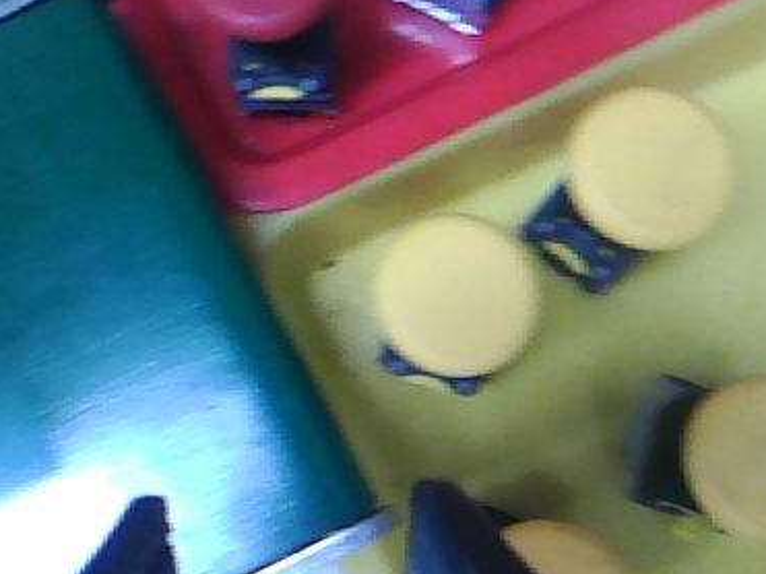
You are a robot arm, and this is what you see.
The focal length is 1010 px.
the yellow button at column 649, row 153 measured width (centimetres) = 3.6
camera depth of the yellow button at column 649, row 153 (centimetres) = 23.8
